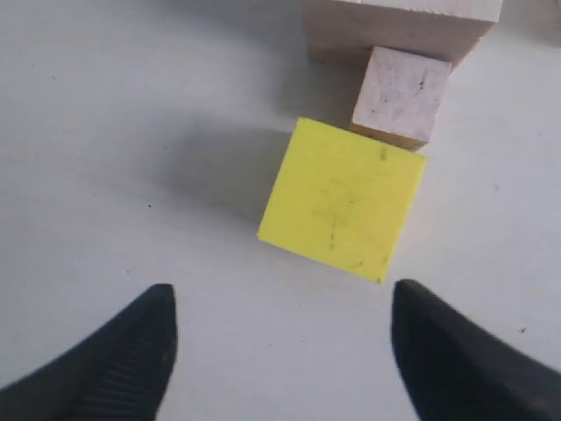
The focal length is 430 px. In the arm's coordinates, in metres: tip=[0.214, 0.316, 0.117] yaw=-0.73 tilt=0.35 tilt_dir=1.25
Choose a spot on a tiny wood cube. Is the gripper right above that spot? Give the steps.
Tiny wood cube: pixel (404, 85)
Spot straight below the gripper: (303, 262)
Error right in the picture: about 0.046 m
Error up in the picture: about 0.085 m
Picture right, in the arm's axes = (cos(yaw), sin(yaw)) = (cos(-0.73), sin(-0.73)) = (0.745, -0.667)
Picture up, in the arm's axes = (-sin(yaw), cos(yaw)) = (0.667, 0.745)
Move = error right * picture right + error up * picture up = 0.046 * (0.745, -0.667) + 0.085 * (0.667, 0.745) = (0.091, 0.033) m
Goal = tip + move = (0.214, 0.316) + (0.091, 0.033) = (0.305, 0.349) m
Length of the move = sqrt(0.091^2 + 0.033^2) = 0.097 m
Lined up (within 0.02 m)? 0.097 >= 0.02, so no
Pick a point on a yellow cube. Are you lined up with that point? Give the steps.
Yellow cube: pixel (344, 193)
Spot straight below the gripper: (303, 262)
Error right in the picture: about 0.017 m
Error up in the picture: about 0.032 m
Picture right, in the arm's axes = (cos(yaw), sin(yaw)) = (cos(-0.73), sin(-0.73)) = (0.745, -0.667)
Picture up, in the arm's axes = (-sin(yaw), cos(yaw)) = (0.667, 0.745)
Move = error right * picture right + error up * picture up = 0.017 * (0.745, -0.667) + 0.032 * (0.667, 0.745) = (0.034, 0.013) m
Goal = tip + move = (0.214, 0.316) + (0.034, 0.013) = (0.248, 0.329) m
Length of the move = sqrt(0.034^2 + 0.013^2) = 0.036 m
Lined up (within 0.02 m)? 0.036 >= 0.02, so no
